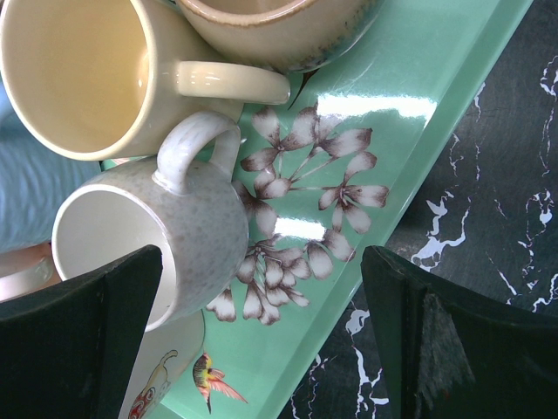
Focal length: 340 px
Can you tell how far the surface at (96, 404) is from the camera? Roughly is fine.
93 millimeters
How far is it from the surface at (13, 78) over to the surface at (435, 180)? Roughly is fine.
224 millimeters
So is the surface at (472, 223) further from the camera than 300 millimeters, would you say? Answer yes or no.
no
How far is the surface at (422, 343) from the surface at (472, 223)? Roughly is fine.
140 millimeters
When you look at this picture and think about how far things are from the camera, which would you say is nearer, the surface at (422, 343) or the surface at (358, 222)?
the surface at (422, 343)
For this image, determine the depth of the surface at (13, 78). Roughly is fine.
153 millimeters
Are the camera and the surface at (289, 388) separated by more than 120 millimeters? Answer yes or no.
yes
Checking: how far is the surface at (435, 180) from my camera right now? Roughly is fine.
204 millimeters
